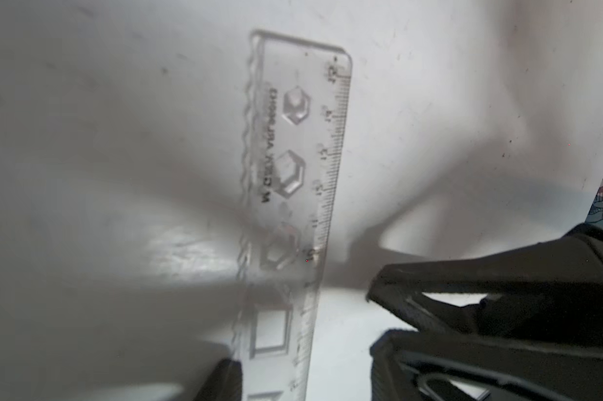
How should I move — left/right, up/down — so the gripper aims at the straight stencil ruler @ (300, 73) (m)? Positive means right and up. (-0.002, 0.074)
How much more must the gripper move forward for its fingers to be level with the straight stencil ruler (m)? 0.021
